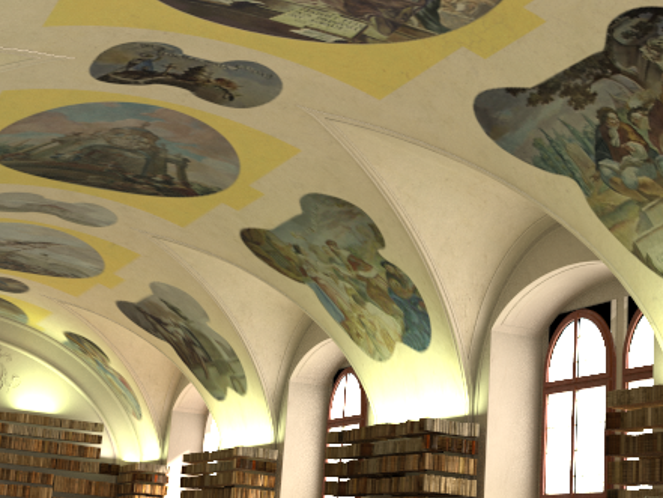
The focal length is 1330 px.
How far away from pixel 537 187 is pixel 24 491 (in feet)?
69.1

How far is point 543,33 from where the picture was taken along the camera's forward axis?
545 inches

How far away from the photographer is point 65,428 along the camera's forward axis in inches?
1350

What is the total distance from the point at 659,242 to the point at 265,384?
1298cm

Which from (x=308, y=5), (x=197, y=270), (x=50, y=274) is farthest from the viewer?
(x=50, y=274)

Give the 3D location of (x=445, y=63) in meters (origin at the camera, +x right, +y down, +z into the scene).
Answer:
(1.28, -2.08, 15.09)

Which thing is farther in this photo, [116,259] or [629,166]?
[116,259]

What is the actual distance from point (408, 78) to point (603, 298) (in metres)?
5.29

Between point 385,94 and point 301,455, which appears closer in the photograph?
point 385,94

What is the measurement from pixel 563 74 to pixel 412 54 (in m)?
1.77

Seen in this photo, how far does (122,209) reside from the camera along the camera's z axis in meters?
23.4

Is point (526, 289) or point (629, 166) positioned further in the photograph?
point (526, 289)

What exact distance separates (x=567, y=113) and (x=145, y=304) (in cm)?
1551

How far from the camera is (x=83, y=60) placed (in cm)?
1627

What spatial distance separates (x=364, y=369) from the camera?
2292 cm

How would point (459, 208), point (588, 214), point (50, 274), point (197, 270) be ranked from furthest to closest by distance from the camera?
point (50, 274) > point (197, 270) > point (459, 208) > point (588, 214)

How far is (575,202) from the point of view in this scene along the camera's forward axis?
52.9 feet

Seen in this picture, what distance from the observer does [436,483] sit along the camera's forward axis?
19.2 metres

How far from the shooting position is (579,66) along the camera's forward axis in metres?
14.1

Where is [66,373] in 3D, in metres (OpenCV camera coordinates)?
(-7.07, 3.34, 35.27)

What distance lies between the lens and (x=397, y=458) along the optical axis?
20.1 metres

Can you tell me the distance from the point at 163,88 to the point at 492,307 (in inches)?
242

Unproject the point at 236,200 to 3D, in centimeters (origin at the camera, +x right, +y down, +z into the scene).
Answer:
(-152, -77, 2128)
